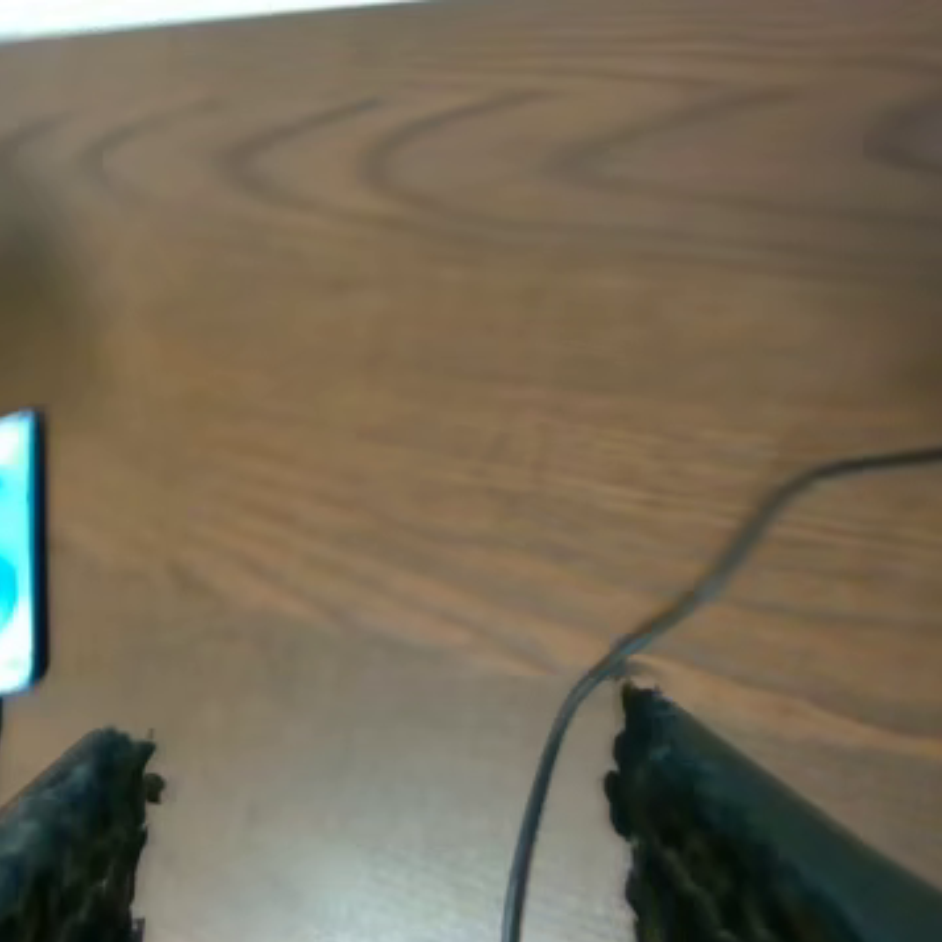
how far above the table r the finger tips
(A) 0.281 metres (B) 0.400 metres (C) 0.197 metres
A

